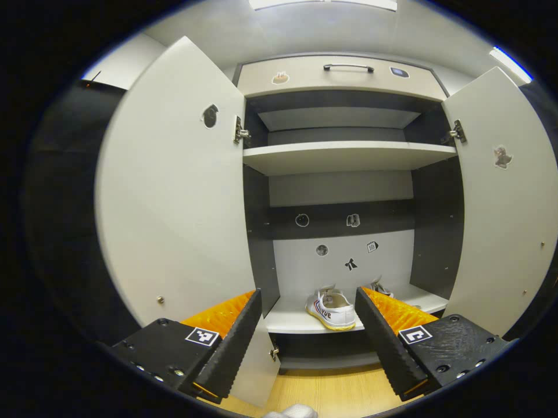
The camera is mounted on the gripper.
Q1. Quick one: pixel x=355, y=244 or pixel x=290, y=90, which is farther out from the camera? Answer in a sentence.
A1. Of pixel x=290, y=90 and pixel x=355, y=244, the one farther from the camera is pixel x=355, y=244.

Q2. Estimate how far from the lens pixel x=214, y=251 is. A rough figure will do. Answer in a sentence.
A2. Measured from the camera, pixel x=214, y=251 is 9 inches away.

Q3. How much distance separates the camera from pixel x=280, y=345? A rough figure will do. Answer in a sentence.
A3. The estimated depth of pixel x=280, y=345 from the camera is 17 inches.

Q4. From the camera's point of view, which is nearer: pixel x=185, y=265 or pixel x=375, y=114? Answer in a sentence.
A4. Checking pixel x=185, y=265 against pixel x=375, y=114, the one with less depth is pixel x=185, y=265.

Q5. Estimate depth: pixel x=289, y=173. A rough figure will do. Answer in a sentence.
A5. Pixel x=289, y=173 appears at a camera distance of 23 inches.

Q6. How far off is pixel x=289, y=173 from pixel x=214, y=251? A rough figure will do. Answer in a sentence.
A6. Pixel x=289, y=173 lies at a distance from pixel x=214, y=251 of about 16 inches.

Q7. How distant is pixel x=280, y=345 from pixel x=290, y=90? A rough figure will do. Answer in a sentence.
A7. The distance from pixel x=290, y=90 to pixel x=280, y=345 is 30 inches.

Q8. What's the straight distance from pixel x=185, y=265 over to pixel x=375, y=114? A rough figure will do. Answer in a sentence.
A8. The distance from pixel x=185, y=265 to pixel x=375, y=114 is 22 inches.

